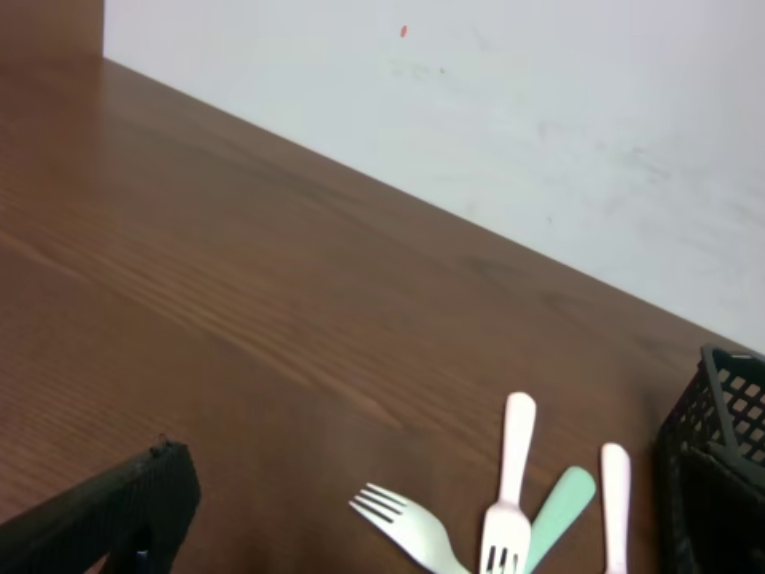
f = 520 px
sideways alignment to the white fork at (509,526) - 45 mm to the right
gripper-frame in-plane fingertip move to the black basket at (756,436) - 247 mm to the right, then 202 mm down
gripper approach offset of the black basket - 232 mm
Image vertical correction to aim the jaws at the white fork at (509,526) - down
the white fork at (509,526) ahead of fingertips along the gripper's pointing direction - 138 mm
